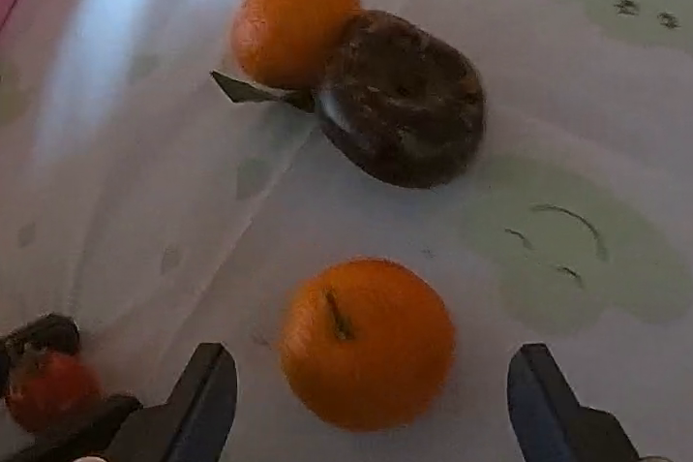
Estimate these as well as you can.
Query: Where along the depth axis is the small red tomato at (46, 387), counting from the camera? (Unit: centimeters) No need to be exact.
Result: approx. 13 cm
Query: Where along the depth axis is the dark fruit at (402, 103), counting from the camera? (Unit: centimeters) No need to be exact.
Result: approx. 15 cm
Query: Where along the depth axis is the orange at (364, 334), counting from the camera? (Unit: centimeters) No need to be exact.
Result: approx. 12 cm
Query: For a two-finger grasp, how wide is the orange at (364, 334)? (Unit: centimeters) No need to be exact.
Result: approx. 4 cm
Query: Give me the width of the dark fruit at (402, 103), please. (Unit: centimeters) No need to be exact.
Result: approx. 4 cm
